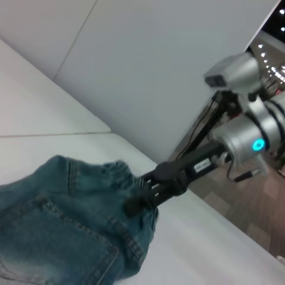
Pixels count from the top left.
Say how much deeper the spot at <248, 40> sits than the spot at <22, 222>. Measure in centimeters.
Something like 44.5 cm.

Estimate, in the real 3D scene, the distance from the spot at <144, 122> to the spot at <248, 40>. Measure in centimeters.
Straight line: 29.6 cm.

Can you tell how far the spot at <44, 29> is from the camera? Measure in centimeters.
About 97.8 cm from the camera.

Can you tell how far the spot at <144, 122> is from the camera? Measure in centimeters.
That's 88.8 cm.

